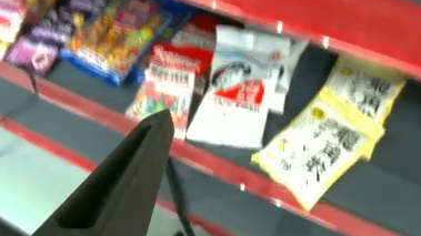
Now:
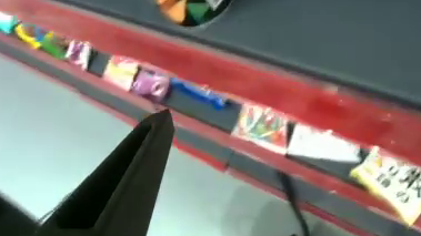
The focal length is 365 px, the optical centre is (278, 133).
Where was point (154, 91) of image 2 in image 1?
[36, 62]
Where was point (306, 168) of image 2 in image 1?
[208, 155]
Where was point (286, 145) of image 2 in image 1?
[185, 127]
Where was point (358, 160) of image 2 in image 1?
[260, 146]
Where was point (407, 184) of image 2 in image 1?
[307, 168]
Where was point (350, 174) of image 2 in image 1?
[251, 160]
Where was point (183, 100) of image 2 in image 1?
[71, 74]
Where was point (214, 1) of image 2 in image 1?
out of view
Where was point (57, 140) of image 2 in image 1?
out of view
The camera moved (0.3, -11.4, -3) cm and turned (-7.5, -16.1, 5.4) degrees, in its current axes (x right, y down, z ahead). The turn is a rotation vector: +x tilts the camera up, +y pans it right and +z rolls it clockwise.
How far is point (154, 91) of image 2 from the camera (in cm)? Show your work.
Same point in image 1: (36, 62)
Lens distortion: small
Without the rotation = (36, 62) rotated by (7.5, 16.1, -5.4) degrees = (152, 40)
Disparity in y = 40 - 91 = -51 px
Pixels from centre = 40 - 133 = -93 px
Depth = (focal length × move down - pixels from centre × move ahead) / disparity = (365 × (-11.4) - (-93) × (-3)) / (-51) = (-4161 - 279) / (-51) = -4440 / (-51) = 87.1 cm
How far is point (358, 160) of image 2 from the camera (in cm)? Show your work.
Same point in image 1: (260, 146)
Lens distortion: small
Without the rotation = (260, 146) rotated by (7.5, 16.1, -5.4) degrees = (363, 94)
Disparity in y = 94 - 160 = -66 px
Pixels from centre = 94 - 133 = -39 px
Depth = (focal length × move down - pixels from centre × move ahead) / disparity = (365 × (-11.4) - (-39) × (-3)) / (-66) = (-4161 - 117) / (-66) = -4278 / (-66) = 64.8 cm
